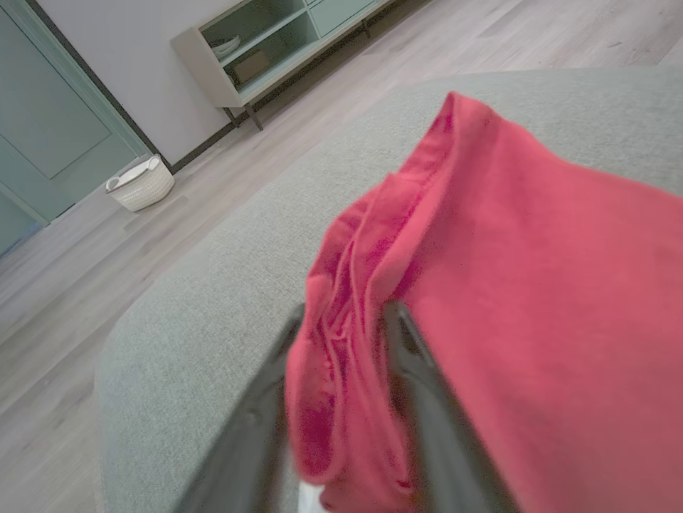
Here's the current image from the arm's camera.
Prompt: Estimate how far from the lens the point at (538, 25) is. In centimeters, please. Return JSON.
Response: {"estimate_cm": 133.5}

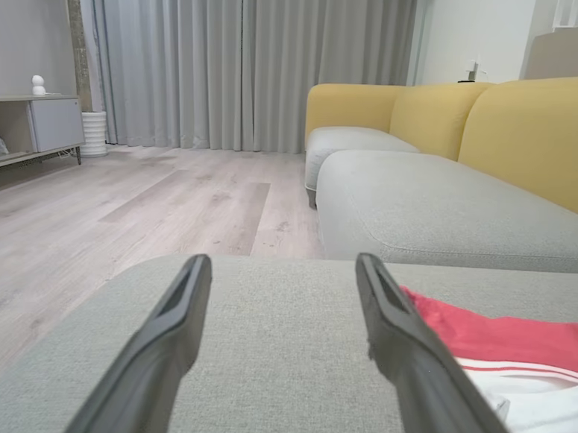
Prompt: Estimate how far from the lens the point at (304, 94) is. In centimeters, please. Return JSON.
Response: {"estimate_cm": 359.3}

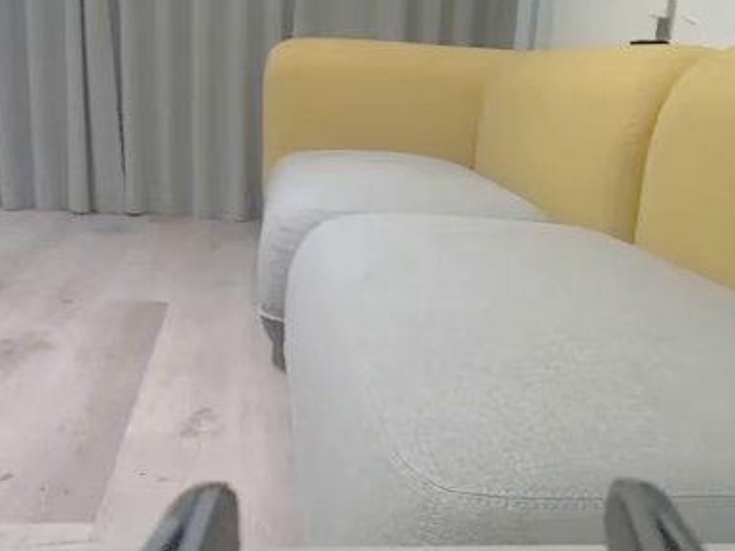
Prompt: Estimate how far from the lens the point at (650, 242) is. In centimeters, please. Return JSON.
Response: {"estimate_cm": 159.4}

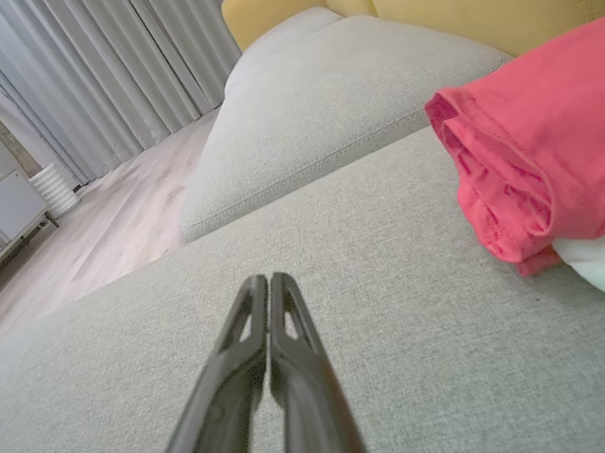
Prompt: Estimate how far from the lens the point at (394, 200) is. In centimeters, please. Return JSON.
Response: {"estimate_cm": 30.1}

